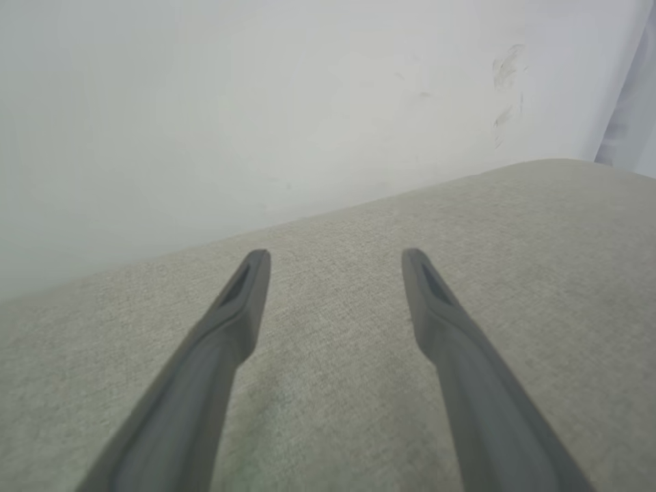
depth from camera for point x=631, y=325 Estimated at 0.166 metres.
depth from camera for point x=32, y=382 Estimated at 0.155 metres.
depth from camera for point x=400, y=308 Estimated at 0.185 metres.
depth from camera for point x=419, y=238 Estimated at 0.254 metres.
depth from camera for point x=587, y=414 Estimated at 0.128 metres.
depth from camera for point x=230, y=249 Estimated at 0.257 metres.
